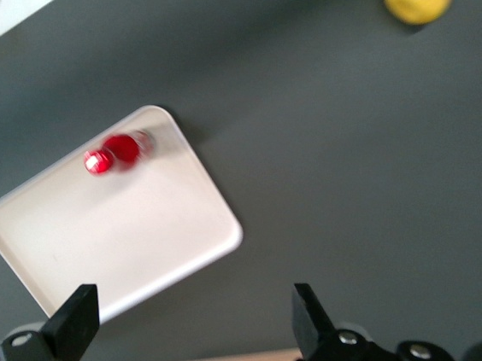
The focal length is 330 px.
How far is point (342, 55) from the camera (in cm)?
48.1
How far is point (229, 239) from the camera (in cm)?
53.7
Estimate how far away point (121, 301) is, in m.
0.559
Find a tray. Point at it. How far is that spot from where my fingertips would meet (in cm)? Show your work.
Where the fingertips would meet: at (191, 290), depth ≈ 15.5 cm
Tray: at (132, 237), depth ≈ 54.2 cm
Ahead = object depth - fingertip depth = 54.2 - 15.5 = 38.7 cm
Right of the fingertips ≈ -12.1 cm
Down from the fingertips ≈ 4.6 cm
Distance = √(ahead² + right² + down²) = √(38.7² + (-12.1)² + 4.6²) = 40.8 cm
